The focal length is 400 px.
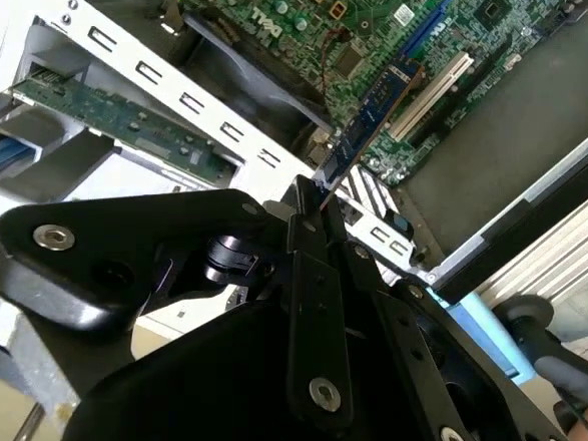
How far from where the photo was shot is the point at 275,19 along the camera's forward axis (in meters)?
0.31

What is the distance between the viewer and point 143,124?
31.2 cm

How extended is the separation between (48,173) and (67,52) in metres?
0.11

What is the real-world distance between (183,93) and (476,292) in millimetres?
417

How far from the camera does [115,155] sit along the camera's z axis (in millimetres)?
365

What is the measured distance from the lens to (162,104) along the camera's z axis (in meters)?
0.34

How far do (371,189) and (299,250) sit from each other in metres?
0.23

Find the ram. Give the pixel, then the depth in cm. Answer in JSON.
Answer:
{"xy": [372, 118], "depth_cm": 13.5}

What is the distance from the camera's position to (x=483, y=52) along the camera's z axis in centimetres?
32.1

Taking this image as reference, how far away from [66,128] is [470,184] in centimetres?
34.5

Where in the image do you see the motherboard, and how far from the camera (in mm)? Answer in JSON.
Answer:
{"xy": [307, 19], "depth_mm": 307}

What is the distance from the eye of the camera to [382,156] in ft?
1.20

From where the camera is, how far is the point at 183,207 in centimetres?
9.6

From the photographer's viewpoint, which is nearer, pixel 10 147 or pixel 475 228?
pixel 475 228

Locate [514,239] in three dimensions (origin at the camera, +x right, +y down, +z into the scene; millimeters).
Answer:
(127, 11, 226)

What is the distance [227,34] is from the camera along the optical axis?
0.737 feet

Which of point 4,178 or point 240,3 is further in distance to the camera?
point 240,3

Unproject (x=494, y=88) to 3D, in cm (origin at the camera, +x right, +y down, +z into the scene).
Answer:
(17.1, -11.3, 33.5)
